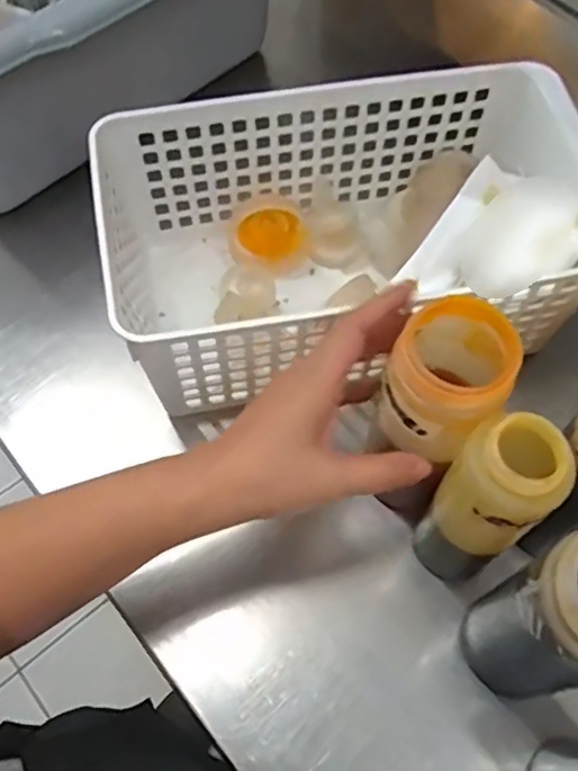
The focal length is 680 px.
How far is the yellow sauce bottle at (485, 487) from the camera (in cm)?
35.4
